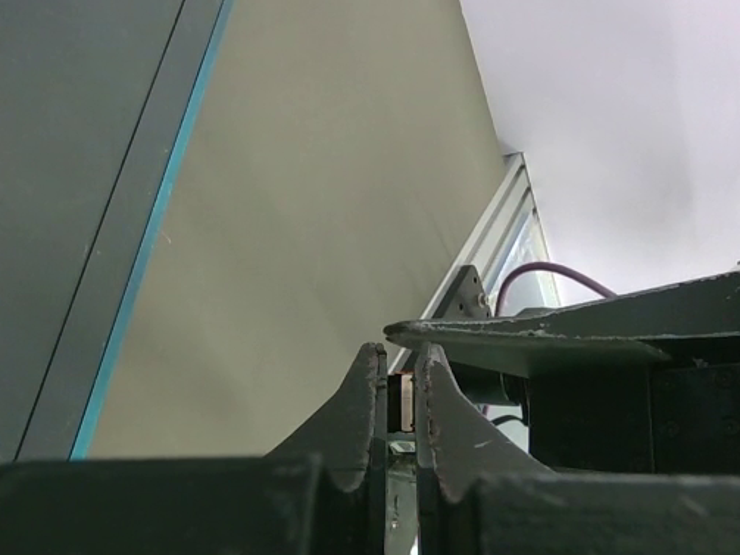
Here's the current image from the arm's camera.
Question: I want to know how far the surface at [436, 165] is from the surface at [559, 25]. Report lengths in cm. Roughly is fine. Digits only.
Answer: 20

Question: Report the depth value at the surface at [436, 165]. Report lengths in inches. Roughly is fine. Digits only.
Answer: 19

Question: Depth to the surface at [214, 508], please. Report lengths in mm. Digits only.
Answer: 33

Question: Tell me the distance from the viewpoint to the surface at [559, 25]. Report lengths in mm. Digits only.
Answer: 548

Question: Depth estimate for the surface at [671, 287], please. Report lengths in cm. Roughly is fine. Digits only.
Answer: 17

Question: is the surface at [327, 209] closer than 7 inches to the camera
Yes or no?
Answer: no

